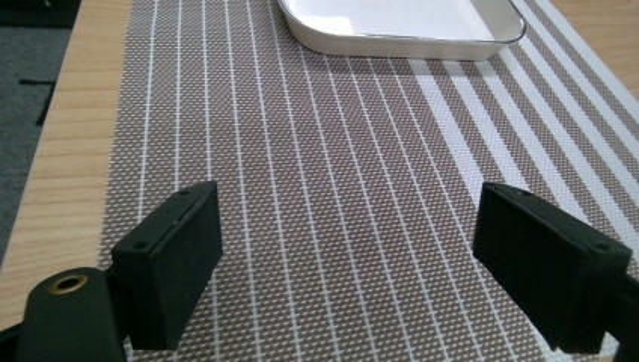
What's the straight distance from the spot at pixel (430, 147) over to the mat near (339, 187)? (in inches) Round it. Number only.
2
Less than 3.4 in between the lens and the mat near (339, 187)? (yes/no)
no
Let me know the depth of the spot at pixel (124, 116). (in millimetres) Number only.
142
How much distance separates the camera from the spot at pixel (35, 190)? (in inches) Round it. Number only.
5
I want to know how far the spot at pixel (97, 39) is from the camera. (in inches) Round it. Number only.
6
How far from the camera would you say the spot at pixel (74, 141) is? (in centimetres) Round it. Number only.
13
